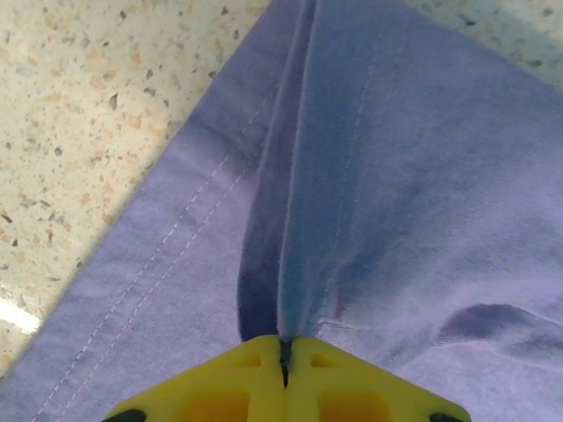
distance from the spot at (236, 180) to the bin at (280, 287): no bin in view
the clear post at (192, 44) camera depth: not in the image
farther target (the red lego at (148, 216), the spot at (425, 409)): no red lego in view
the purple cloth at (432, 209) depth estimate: 5.2in
